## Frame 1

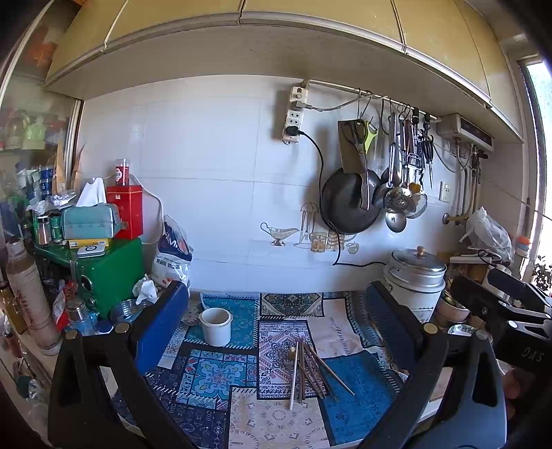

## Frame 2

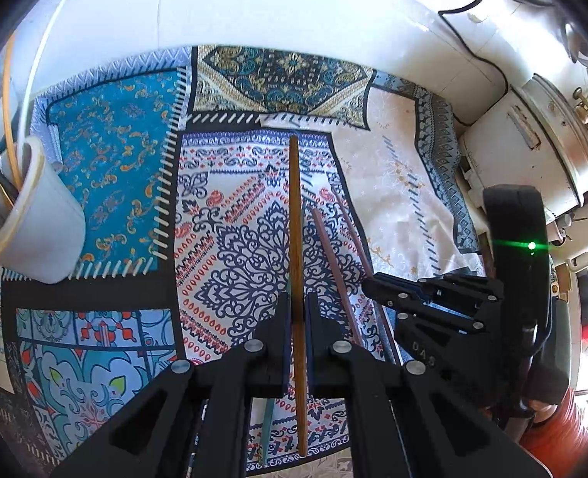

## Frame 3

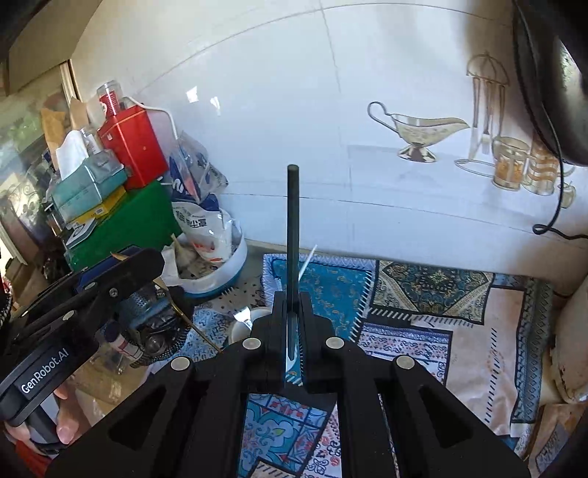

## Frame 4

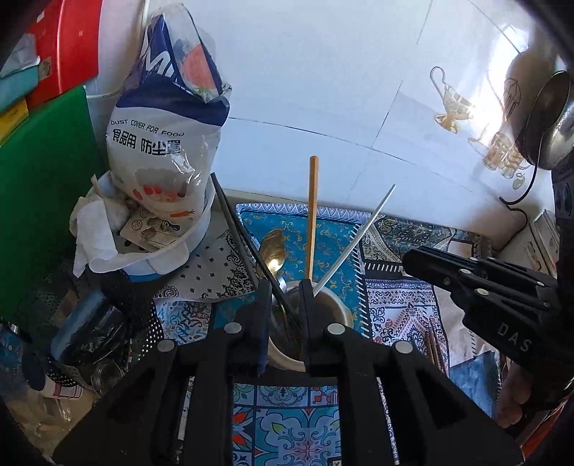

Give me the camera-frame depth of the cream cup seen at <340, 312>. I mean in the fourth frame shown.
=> 20.7 centimeters.
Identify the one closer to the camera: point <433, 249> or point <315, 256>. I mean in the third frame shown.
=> Point <433, 249>.
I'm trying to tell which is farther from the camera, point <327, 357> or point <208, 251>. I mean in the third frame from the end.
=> Point <208, 251>.
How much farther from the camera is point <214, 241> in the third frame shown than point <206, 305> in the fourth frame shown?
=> 11.9 centimeters.
